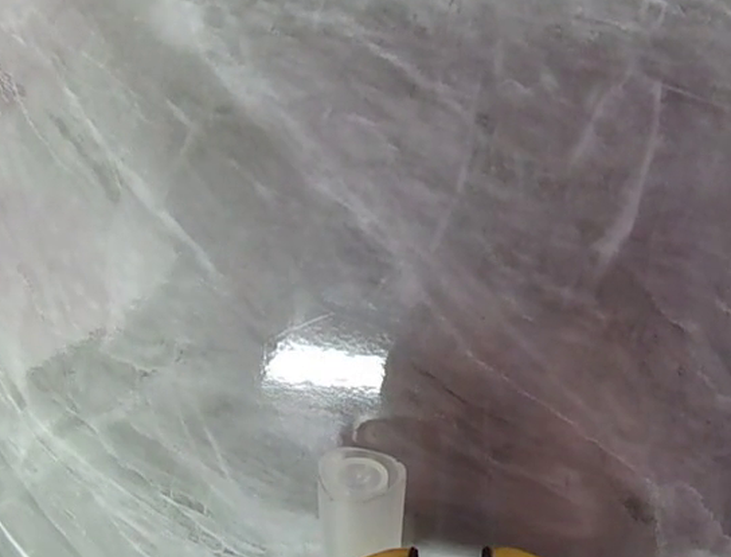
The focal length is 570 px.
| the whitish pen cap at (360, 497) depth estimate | 97 millimeters |
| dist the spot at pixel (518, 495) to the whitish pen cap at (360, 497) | 28 millimeters |
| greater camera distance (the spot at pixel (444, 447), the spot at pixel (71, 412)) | the spot at pixel (71, 412) |
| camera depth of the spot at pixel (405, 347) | 90 millimeters |
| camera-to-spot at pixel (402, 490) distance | 97 millimeters |
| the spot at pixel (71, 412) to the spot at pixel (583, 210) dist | 125 millimeters |
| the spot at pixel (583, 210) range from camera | 76 millimeters |
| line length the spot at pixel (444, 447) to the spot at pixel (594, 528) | 32 millimeters |
